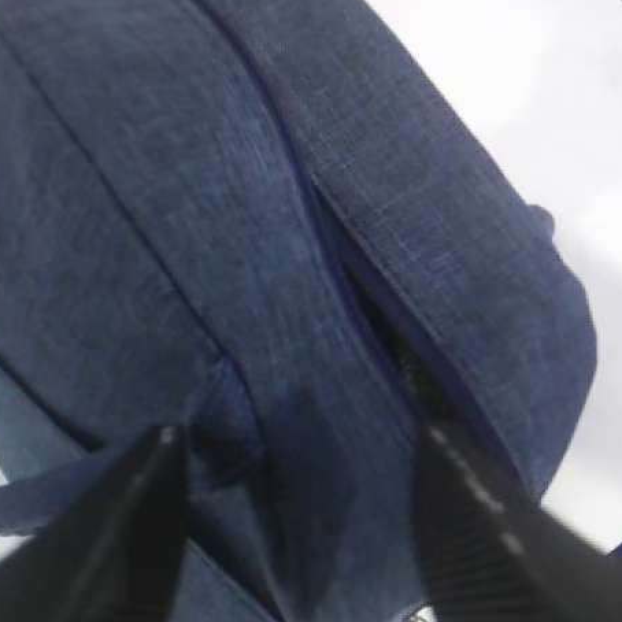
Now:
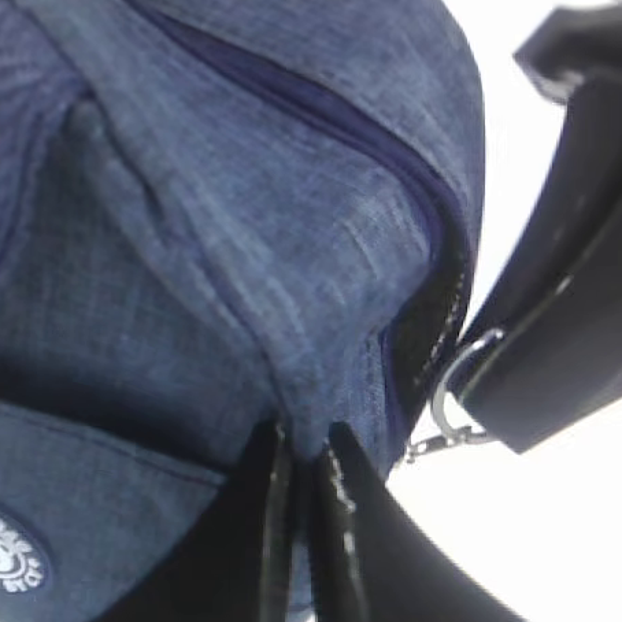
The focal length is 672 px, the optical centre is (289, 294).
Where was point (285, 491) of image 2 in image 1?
on the gripper
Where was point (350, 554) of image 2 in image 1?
on the gripper
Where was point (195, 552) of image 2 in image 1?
on the gripper
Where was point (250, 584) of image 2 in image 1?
on the gripper
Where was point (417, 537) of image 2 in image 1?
on the gripper
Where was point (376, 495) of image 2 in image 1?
on the gripper
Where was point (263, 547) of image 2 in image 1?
on the gripper
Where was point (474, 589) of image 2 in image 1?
on the gripper
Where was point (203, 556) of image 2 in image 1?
on the gripper
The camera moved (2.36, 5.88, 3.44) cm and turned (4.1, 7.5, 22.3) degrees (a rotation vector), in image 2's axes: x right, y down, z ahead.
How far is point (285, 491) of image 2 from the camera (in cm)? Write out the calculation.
Same point in image 1: it moves with the camera, so can't triangulate
Depth by eye ≈ 9.5 cm
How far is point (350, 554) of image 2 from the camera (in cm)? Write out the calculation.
Same point in image 1: it moves with the camera, so can't triangulate
Depth by eye ≈ 7.7 cm
